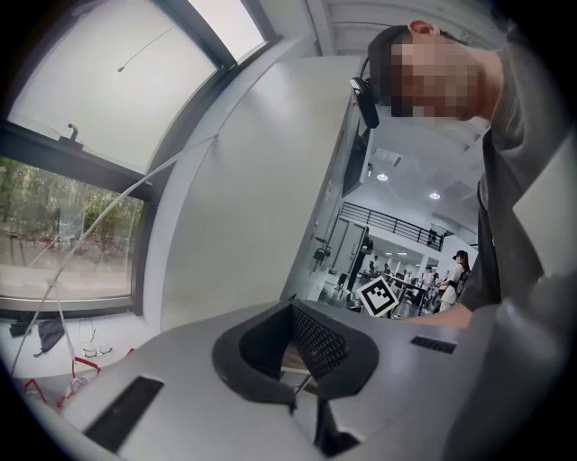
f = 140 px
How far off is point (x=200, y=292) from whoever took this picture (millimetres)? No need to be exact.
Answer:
310mm
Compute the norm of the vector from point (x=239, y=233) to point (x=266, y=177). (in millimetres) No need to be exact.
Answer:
139mm
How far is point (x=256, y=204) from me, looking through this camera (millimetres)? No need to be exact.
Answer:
289mm
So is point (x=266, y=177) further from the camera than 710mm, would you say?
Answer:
no
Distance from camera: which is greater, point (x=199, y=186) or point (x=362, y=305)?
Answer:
point (x=199, y=186)
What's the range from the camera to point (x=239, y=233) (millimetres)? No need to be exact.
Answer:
292mm
